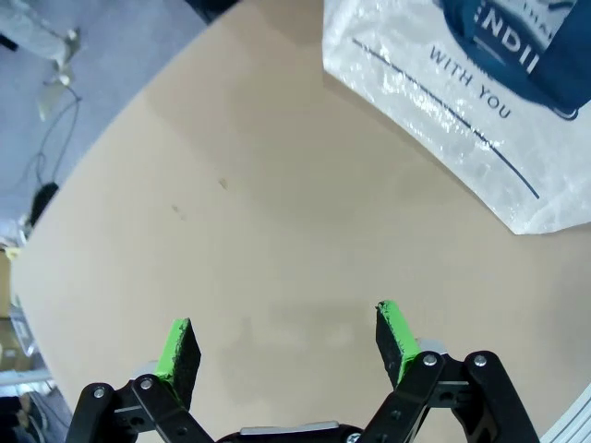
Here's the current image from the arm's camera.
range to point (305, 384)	277 mm.
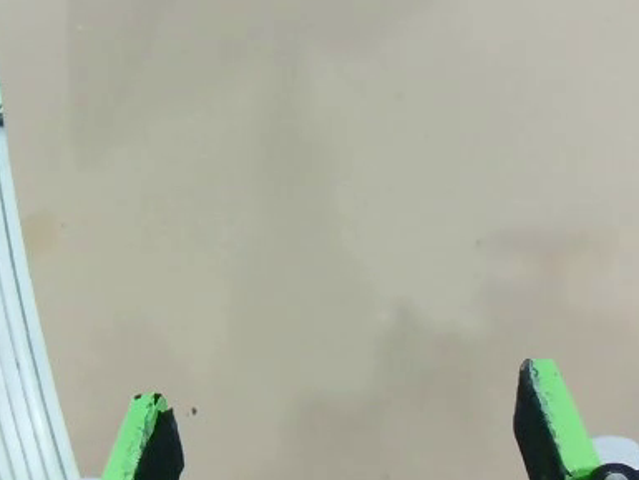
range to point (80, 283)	510 mm.
